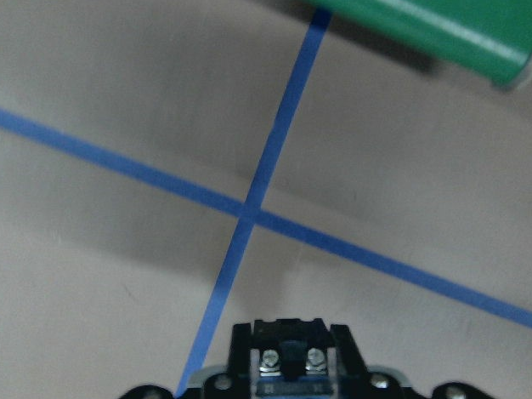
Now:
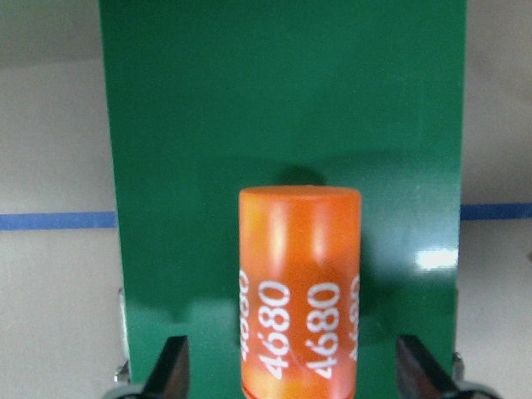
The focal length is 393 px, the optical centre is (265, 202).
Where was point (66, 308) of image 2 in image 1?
out of view
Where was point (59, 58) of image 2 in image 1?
out of view
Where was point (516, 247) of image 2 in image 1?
out of view
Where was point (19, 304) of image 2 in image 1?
out of view
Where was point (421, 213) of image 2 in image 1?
out of view
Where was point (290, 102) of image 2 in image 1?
out of view
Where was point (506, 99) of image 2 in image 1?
out of view
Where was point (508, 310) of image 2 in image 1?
out of view
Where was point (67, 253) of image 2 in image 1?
out of view
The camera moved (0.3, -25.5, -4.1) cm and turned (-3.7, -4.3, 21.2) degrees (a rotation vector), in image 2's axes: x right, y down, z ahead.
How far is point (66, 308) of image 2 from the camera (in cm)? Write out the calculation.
Same point in image 1: out of view, so can't triangulate
Estimated depth ≈ 24.9 cm
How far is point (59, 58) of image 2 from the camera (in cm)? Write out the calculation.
Same point in image 1: out of view, so can't triangulate
Estimated depth ≈ 22.8 cm
